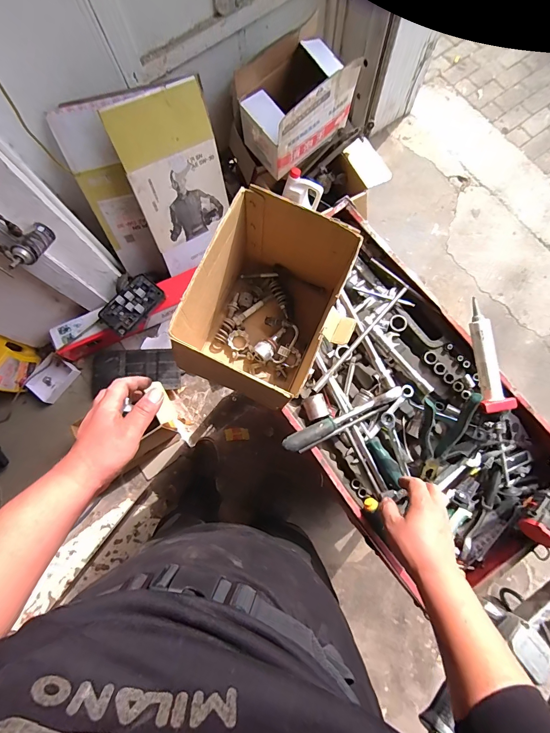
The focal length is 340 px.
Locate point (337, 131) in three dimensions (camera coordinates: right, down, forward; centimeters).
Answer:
(23.7, -89.1, 132.0)

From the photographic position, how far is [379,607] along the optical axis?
4.155 feet

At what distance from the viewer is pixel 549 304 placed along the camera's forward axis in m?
1.47

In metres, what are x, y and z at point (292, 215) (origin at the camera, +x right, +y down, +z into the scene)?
(0.026, -0.231, 0.528)

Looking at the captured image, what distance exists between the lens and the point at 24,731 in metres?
0.16

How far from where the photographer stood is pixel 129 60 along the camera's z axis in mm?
1060

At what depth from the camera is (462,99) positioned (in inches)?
70.50

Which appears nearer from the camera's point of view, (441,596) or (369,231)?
(441,596)

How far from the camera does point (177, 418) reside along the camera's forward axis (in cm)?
141.3

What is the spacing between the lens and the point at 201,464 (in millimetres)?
1331

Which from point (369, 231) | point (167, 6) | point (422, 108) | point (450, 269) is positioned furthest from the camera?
point (422, 108)

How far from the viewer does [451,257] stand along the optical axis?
153.3cm

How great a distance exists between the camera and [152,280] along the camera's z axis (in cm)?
136.2

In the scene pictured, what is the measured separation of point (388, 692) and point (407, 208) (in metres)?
1.93

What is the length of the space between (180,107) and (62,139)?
379 mm

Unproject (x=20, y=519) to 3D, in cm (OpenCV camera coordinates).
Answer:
(-25.2, 15.1, 33.4)

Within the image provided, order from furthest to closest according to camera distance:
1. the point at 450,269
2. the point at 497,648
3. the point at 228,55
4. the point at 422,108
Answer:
1. the point at 422,108
2. the point at 450,269
3. the point at 228,55
4. the point at 497,648

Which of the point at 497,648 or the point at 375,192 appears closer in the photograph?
the point at 497,648

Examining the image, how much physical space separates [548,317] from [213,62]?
5.354ft

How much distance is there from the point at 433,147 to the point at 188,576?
1998mm

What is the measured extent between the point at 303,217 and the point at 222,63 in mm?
1136

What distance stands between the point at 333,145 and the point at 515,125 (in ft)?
3.63

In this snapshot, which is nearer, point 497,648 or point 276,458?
point 497,648
